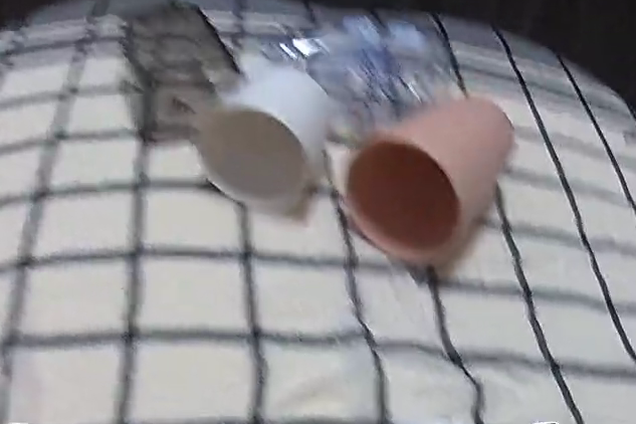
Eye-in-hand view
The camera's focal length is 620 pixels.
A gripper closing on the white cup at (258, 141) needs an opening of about 6.4 centimetres.
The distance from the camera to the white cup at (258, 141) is 32.8 centimetres.
